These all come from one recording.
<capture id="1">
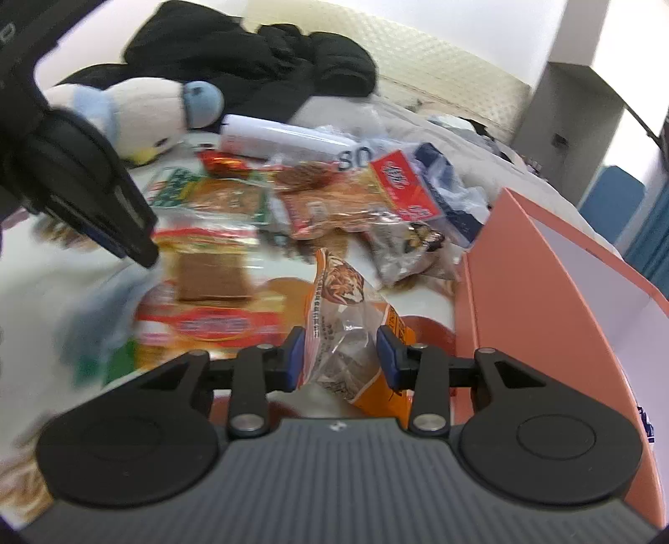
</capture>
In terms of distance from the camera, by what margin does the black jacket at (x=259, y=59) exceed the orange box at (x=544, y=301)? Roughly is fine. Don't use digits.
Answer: Fourteen inches.
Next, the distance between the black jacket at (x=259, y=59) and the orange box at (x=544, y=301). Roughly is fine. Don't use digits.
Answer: Twenty-three inches.
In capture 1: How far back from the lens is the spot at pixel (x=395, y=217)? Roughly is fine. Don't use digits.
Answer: Twelve inches.
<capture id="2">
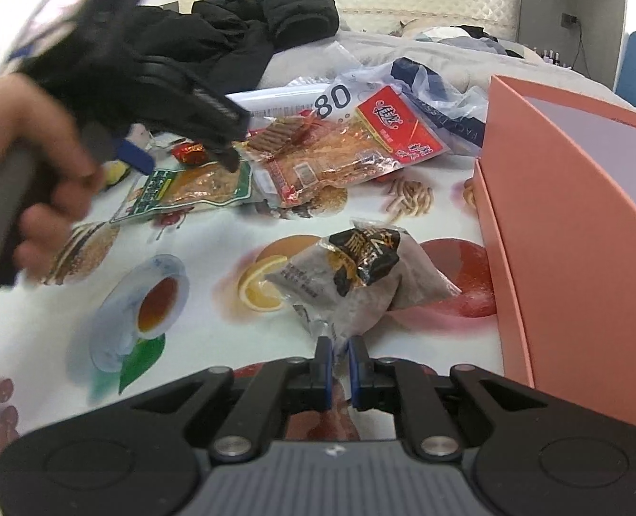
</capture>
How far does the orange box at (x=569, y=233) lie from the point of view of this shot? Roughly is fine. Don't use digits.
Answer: Four inches.
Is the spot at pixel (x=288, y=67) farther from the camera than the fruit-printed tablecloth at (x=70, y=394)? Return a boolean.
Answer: True
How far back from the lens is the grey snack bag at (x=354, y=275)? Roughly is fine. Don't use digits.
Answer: Six inches.
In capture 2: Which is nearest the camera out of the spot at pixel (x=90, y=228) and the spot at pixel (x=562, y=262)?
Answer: The spot at pixel (x=562, y=262).
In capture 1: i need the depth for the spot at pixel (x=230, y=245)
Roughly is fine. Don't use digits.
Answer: Ten inches.
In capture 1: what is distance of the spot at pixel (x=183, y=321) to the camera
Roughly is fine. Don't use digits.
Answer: Seven inches.
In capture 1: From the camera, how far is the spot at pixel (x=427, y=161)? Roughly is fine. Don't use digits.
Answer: Fourteen inches.
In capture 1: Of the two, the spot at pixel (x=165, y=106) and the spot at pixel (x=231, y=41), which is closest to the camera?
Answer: The spot at pixel (x=165, y=106).
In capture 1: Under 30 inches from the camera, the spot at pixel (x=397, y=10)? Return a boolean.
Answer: False
